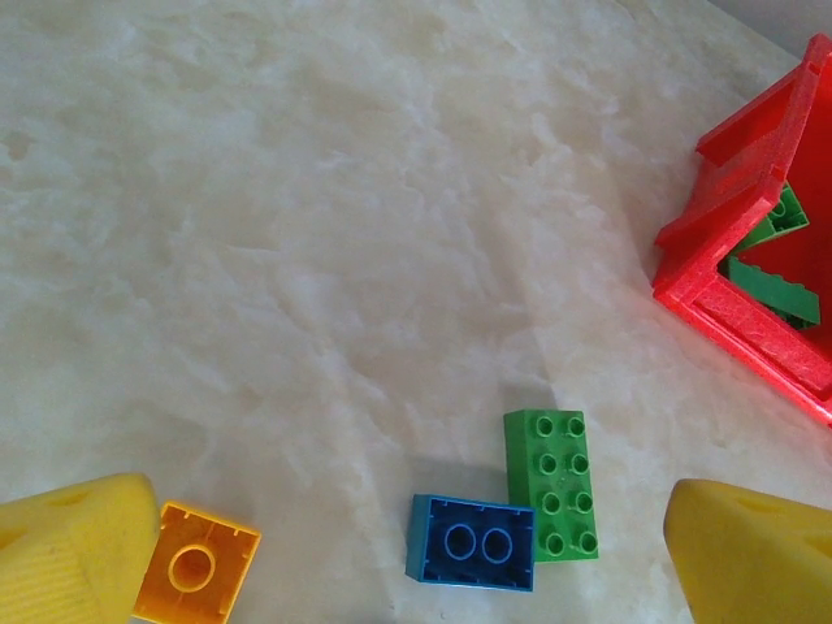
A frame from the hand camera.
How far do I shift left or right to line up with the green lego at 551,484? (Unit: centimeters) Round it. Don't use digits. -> right by six centimetres
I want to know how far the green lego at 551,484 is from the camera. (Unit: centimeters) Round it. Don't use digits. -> twenty-two centimetres
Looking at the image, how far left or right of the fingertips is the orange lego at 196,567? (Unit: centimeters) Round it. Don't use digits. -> left by seven centimetres
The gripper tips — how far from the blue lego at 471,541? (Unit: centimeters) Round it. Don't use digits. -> twelve centimetres
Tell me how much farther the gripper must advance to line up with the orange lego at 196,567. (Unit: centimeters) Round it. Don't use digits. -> four centimetres
